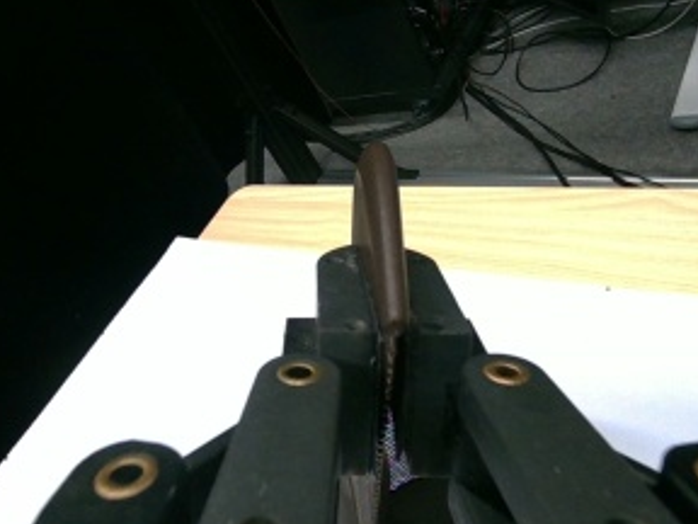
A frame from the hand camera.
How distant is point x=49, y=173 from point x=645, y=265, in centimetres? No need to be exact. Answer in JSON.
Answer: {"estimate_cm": 117}
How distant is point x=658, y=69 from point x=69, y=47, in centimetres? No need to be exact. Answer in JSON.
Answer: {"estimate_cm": 140}
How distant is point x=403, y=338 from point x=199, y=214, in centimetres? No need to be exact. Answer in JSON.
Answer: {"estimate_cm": 151}
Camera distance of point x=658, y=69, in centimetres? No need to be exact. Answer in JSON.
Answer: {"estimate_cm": 133}
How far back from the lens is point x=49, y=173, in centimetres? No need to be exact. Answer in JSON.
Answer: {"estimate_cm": 112}
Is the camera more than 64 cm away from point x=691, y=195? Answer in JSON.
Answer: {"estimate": false}
